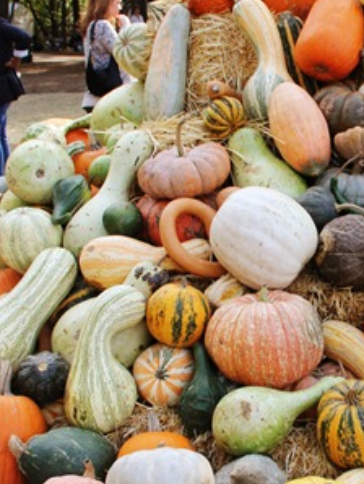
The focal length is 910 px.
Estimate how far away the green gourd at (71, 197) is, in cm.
462.5
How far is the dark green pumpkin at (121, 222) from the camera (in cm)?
440.2
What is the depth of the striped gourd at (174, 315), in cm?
383.6
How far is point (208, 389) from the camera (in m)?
3.705
